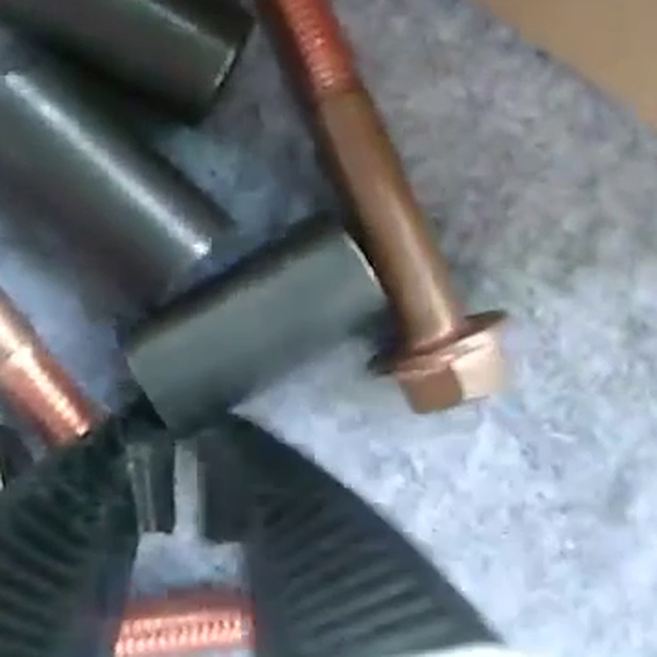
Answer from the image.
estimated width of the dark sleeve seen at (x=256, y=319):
0.6 inches
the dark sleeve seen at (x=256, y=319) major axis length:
1.4 inches
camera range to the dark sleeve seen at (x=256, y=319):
4.3 inches
